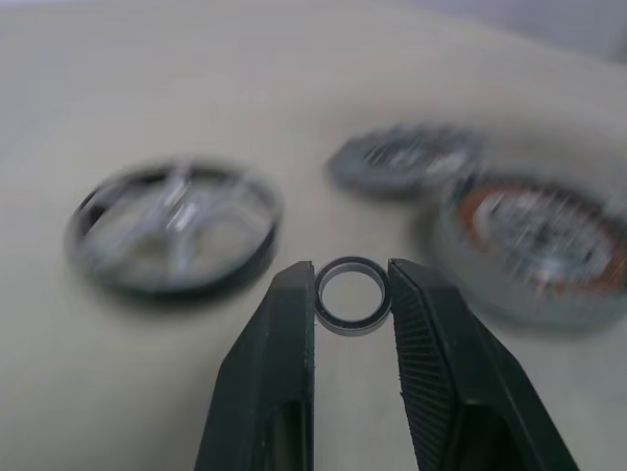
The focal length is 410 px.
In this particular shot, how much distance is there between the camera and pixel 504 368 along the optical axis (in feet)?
0.210

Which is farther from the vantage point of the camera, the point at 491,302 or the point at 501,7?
the point at 501,7

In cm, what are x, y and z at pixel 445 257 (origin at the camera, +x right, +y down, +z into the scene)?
(5.8, 1.0, 18.3)

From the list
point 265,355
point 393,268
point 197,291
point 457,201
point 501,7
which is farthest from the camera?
point 501,7

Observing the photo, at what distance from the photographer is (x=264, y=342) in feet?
0.222

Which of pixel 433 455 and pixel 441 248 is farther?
pixel 441 248

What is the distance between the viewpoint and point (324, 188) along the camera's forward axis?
22.8 centimetres

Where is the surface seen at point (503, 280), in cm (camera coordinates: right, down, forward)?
(7.6, 1.8, 16.6)

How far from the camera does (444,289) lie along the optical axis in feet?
0.255

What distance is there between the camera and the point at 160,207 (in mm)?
175

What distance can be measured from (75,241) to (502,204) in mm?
197

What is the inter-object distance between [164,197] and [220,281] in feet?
0.167

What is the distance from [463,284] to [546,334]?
0.129 feet

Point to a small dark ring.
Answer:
(350, 296)

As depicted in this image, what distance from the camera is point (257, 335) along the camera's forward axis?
0.226 feet

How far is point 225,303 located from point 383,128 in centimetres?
18.3

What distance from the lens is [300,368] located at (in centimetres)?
6.2

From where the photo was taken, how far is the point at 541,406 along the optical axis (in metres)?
0.061
